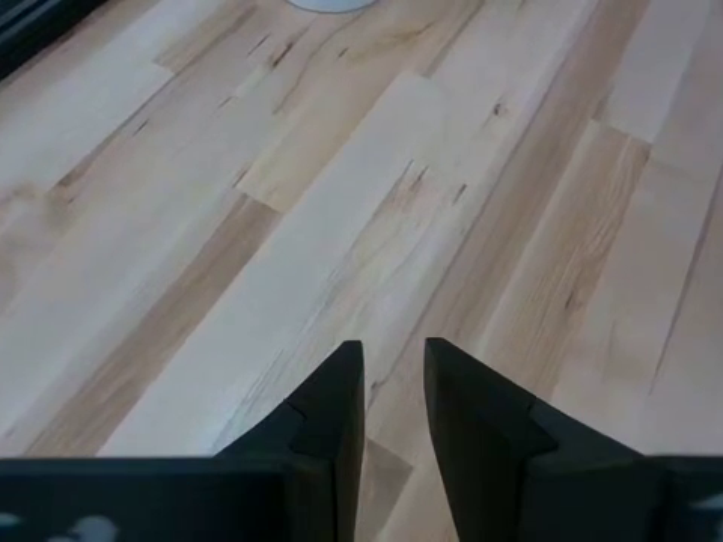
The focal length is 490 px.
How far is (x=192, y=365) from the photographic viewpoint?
24.7 cm

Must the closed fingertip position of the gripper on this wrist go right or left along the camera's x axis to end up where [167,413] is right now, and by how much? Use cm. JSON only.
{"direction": "left", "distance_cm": 10.2}

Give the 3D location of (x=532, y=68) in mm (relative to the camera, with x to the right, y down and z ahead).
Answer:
(125, -148, 360)

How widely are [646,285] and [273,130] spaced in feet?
0.81

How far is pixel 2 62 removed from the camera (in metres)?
0.33

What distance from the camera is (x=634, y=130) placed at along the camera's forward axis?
0.34m

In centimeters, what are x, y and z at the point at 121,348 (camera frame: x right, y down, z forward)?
(-12.5, 4.0, 24.9)

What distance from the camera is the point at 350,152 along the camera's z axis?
0.32 m

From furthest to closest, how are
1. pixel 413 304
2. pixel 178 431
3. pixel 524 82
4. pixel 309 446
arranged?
pixel 524 82 > pixel 413 304 > pixel 178 431 > pixel 309 446

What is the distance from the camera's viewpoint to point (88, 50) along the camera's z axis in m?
0.35

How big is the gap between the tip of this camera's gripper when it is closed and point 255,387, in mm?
152

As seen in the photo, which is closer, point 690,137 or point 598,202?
point 598,202

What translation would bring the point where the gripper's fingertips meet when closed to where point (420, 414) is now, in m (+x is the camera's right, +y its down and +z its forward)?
(0.022, 0.051, 0.133)

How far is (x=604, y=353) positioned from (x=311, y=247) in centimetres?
17.0

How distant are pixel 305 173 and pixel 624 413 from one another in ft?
0.73

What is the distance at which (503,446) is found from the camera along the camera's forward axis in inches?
2.50

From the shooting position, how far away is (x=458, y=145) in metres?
0.32

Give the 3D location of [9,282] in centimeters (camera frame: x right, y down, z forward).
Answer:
(-19.5, 0.6, 26.2)

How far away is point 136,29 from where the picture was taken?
358 millimetres

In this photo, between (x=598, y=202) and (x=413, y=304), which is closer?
(x=413, y=304)

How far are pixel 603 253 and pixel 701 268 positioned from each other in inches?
2.27

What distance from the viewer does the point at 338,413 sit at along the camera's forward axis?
2.74 inches

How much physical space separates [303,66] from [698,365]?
30.8 centimetres

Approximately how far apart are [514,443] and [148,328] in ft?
0.77

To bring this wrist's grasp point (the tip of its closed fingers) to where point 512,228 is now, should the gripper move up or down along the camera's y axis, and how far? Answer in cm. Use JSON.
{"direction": "up", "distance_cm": 4.6}

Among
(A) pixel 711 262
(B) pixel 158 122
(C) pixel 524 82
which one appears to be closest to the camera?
(A) pixel 711 262
